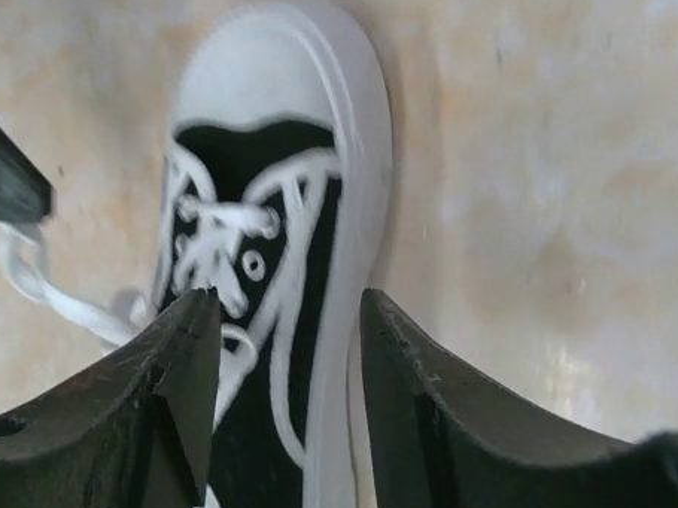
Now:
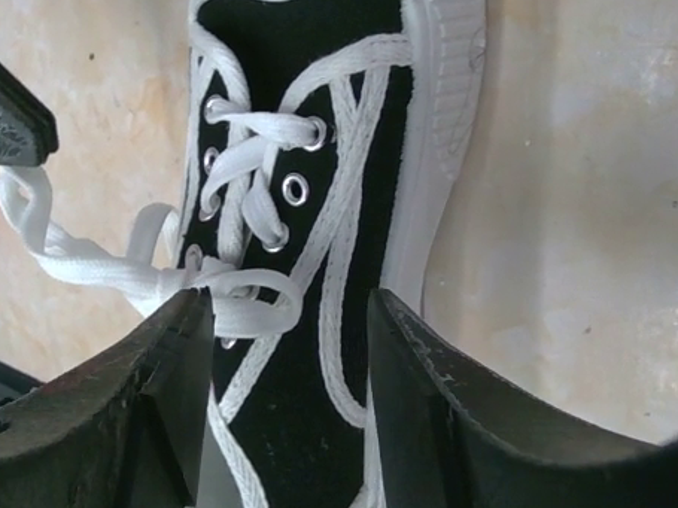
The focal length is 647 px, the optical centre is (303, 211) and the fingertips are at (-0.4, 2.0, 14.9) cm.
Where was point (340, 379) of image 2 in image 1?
[287, 419]
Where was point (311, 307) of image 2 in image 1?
[264, 356]
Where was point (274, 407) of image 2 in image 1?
[234, 442]
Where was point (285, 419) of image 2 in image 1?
[242, 453]
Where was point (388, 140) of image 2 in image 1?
[325, 231]
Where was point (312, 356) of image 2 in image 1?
[264, 398]
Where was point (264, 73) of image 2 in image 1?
[227, 180]
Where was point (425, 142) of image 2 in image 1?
[351, 233]
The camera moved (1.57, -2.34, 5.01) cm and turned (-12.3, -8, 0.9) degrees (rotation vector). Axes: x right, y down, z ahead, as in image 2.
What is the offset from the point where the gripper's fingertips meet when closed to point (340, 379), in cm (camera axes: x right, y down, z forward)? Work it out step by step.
Match in image 1: (287, 419)
Lens distortion: small
Without the rotation = (287, 419) rotated by (12.3, 8, -0.9) degrees = (379, 274)
Parallax in y = 274 - 379 = -105 px
Pixels from centre = 274 - 211 = 63 px
Depth = (focal length * move down - pixels from centre * move ahead) / parallax = (647 * (-2.34) - 63 * 5.01) / (-105) = (-1513.98 - 315.63) / (-105) = -1829.61 / (-105) = 17.4 cm
Right of the camera = (x - centre x) * depth / focal length = (340 - 303) * 17.4 / 647 = 1.0 cm
Down from the camera = (y - centre y) * depth / focal length = (379 - 211) * 17.4 / 647 = 4.5 cm
Offset = (right, down, depth) - fingertips = (1.0, 4.5, 17.4) - (-0.4, 2.0, 14.9) = (1.4, 2.5, 2.5) cm
Would the fingertips close on that exact spot? no
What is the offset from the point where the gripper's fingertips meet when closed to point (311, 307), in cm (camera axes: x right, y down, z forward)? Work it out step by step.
Match in image 1: (264, 356)
Lens distortion: small
Without the rotation = (264, 356) rotated by (12.3, 8, -0.9) degrees = (356, 215)
Parallax in y = 215 - 307 = -92 px
Pixels from centre = 215 - 211 = 4 px
Depth = (focal length * move down - pixels from centre * move ahead) / parallax = (647 * (-2.34) - 4 * 5.01) / (-92) = (-1513.98 - 20.04) / (-92) = -1534.02 / (-92) = 16.7 cm
Right of the camera = (x - centre x) * depth / focal length = (311 - 303) * 16.7 / 647 = 0.2 cm
Down from the camera = (y - centre y) * depth / focal length = (307 - 211) * 16.7 / 647 = 2.5 cm
Offset = (right, down, depth) - fingertips = (0.2, 2.5, 16.7) - (-0.4, 2.0, 14.9) = (0.6, 0.5, 1.8) cm
Would the fingertips close on that exact spot? maybe
